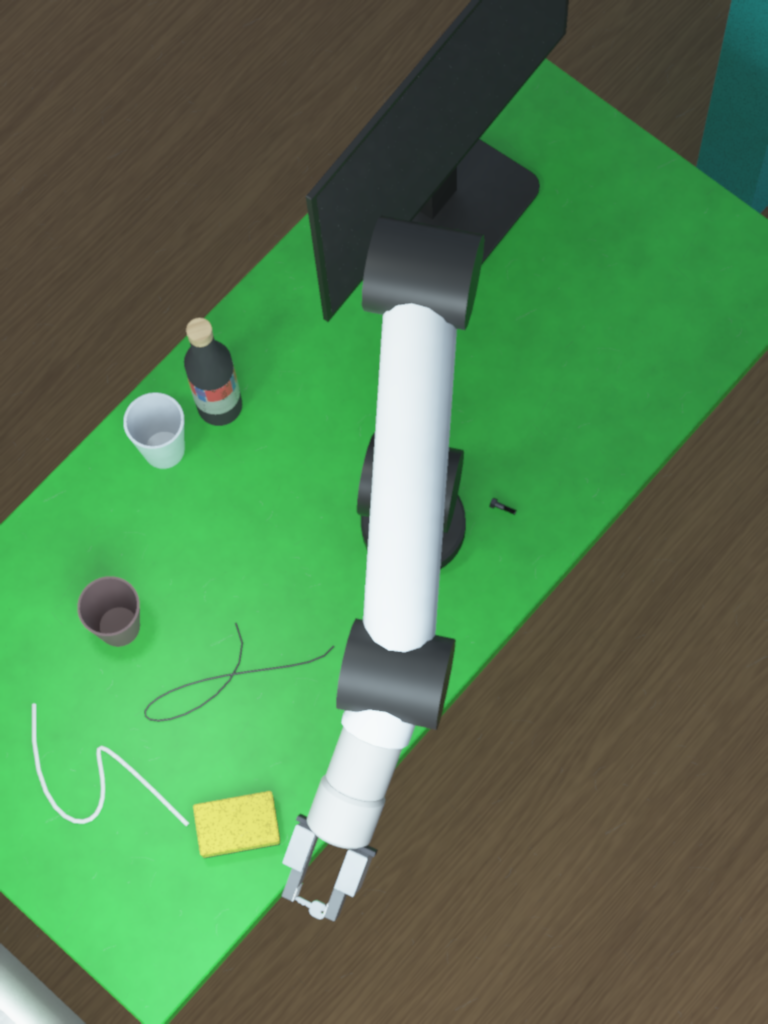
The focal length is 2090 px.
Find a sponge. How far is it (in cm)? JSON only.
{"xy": [236, 824], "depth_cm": 250.6}
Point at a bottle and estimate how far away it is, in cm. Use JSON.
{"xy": [211, 376], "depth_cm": 257.4}
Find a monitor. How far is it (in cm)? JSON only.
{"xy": [436, 144], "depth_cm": 259.3}
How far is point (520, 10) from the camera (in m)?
2.565
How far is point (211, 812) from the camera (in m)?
2.512
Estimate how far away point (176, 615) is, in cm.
262.5
